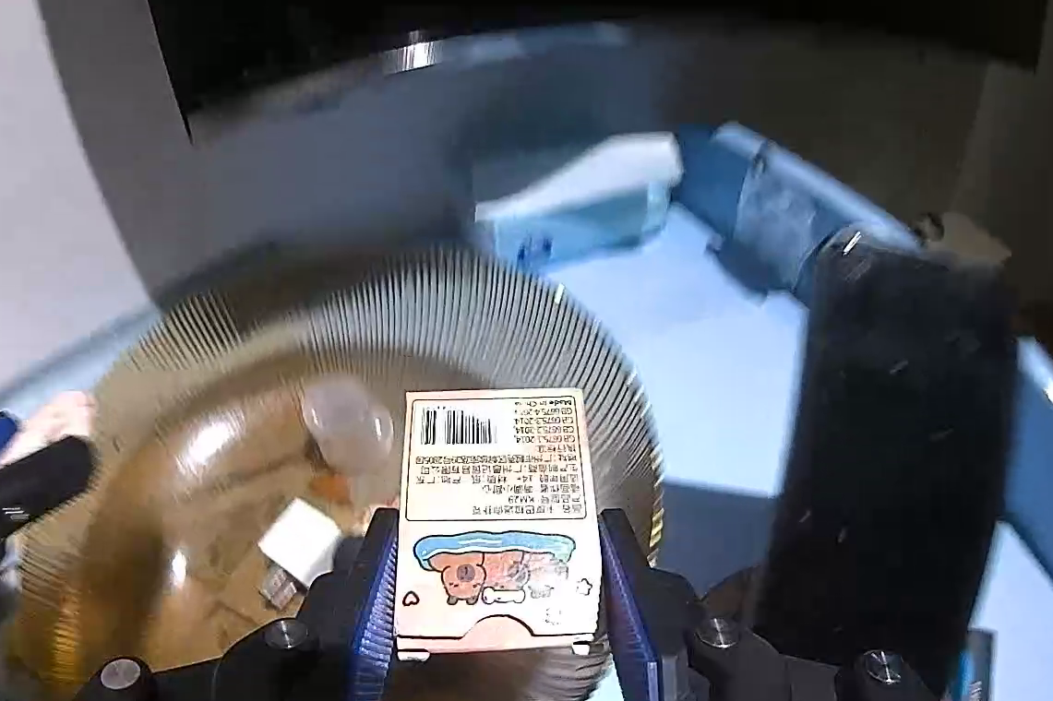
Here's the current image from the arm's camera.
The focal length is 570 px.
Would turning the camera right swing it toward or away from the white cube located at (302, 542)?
away from
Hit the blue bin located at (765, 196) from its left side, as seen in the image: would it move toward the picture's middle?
no
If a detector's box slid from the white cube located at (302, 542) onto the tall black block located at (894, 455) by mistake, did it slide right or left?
right
